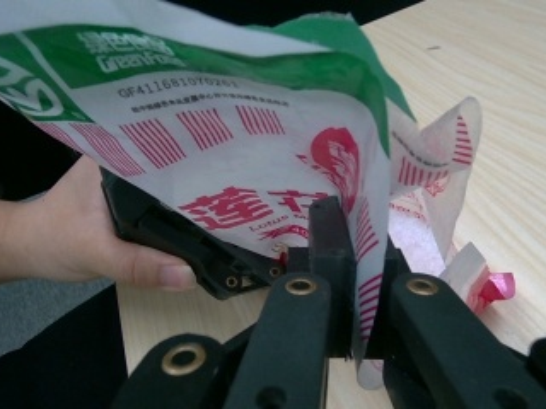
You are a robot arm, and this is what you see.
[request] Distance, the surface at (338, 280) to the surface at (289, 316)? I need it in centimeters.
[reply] 2.0 cm
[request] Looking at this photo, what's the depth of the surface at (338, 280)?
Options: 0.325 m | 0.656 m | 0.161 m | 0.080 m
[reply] 0.080 m
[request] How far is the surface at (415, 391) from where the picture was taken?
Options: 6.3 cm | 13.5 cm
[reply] 6.3 cm
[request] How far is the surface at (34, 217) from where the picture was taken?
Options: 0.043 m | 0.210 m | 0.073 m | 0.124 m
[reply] 0.210 m
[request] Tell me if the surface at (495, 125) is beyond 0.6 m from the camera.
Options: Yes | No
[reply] No
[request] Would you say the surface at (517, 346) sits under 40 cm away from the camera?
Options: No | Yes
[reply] Yes
